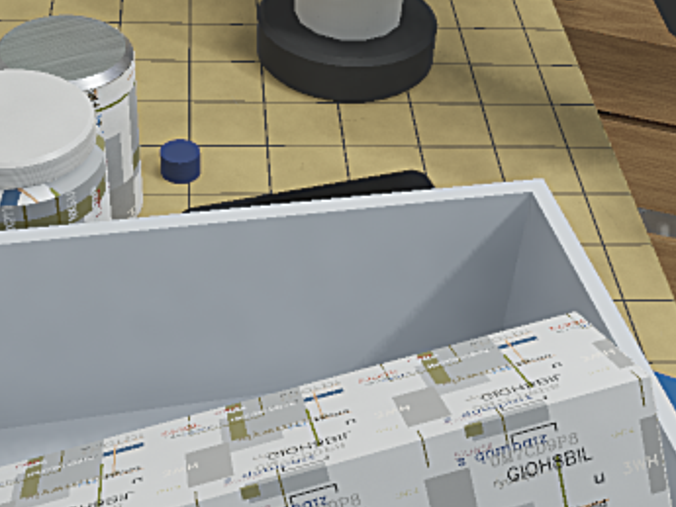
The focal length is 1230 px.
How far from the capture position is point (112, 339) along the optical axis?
0.58 metres

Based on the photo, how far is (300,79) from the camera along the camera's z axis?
32.75 inches

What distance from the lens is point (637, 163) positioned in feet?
4.83

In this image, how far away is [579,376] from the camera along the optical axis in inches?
15.12

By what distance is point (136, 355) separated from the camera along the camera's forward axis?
0.59 meters

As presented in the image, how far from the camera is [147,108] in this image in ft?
2.69

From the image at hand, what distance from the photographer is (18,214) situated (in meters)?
0.55
